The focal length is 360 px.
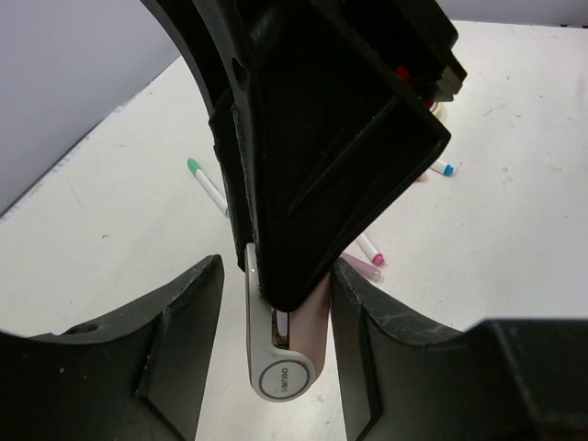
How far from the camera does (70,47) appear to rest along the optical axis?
1.826 feet

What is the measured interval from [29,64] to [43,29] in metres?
0.055

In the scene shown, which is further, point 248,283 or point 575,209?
point 575,209

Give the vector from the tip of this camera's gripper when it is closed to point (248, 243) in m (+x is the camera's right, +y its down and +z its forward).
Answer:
(-0.009, -0.009, -0.012)

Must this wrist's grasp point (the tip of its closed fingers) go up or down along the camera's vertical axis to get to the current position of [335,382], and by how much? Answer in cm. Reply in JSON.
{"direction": "down", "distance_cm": 12.3}

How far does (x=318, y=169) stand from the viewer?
11.2 centimetres

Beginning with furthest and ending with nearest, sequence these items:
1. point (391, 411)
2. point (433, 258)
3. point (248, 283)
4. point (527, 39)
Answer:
point (527, 39) → point (433, 258) → point (248, 283) → point (391, 411)

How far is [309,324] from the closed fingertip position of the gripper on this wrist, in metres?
0.029

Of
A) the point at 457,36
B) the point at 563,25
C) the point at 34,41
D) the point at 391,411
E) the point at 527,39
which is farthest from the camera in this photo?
the point at 563,25

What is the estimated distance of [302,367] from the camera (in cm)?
14.2

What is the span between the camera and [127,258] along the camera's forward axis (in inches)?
16.97

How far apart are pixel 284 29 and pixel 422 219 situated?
0.344 metres

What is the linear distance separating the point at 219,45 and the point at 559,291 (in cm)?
37.4

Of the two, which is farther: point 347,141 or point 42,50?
point 42,50

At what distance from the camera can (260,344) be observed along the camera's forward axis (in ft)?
0.441

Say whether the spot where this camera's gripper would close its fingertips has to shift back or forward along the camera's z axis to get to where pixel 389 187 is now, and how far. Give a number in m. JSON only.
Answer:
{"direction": "back", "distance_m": 0.033}

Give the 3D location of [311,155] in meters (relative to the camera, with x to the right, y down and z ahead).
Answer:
(0.008, -0.021, 0.111)

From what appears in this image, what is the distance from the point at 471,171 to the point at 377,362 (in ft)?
1.378

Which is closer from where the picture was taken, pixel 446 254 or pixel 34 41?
pixel 446 254

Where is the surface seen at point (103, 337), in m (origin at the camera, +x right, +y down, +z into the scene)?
(-0.034, 0.021, 0.067)

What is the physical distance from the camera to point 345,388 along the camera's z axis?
0.342 ft

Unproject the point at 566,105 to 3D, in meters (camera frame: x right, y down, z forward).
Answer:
(0.362, -0.154, 0.462)

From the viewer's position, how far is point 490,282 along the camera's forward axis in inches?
13.59

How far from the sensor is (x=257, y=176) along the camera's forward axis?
0.346ft

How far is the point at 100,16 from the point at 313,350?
0.666 meters

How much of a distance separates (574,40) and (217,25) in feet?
2.196

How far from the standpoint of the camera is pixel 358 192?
0.119 m
